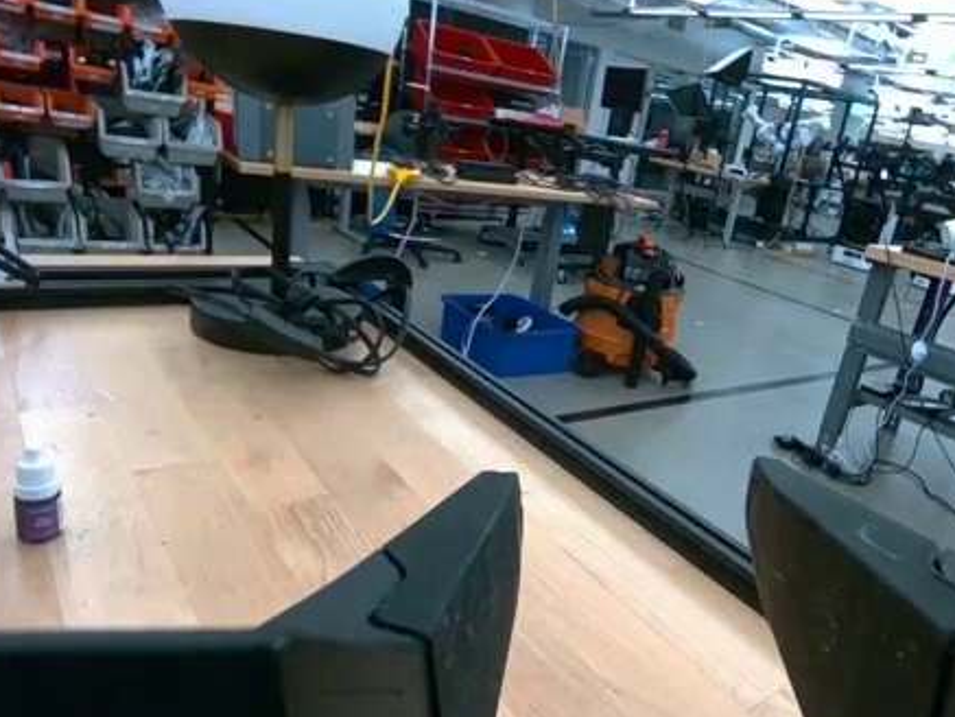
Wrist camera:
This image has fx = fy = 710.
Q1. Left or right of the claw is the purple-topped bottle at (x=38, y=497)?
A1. left

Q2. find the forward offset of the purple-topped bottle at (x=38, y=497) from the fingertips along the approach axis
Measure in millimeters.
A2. 190 millimeters

